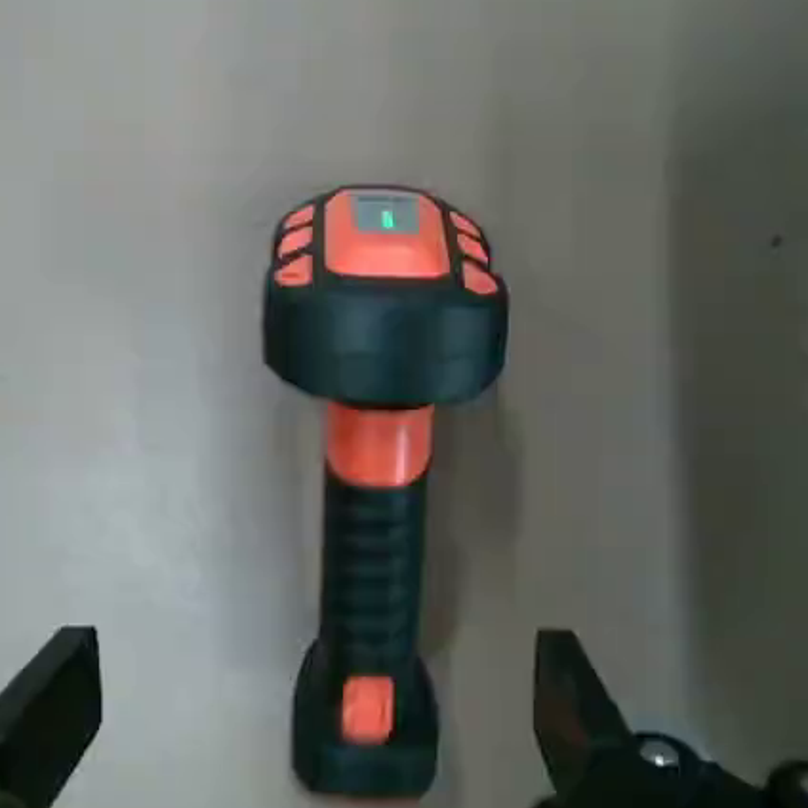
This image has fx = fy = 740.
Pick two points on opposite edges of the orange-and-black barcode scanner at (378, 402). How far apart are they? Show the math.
Real span ≈ 18.8 cm
Opposite edges: (351, 795), (394, 186)
Span in the image = √((394 − 351)² + (795 − 186)²) = 611 px
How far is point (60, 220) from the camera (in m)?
0.271
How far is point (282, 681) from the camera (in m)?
0.293
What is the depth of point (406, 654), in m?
0.225
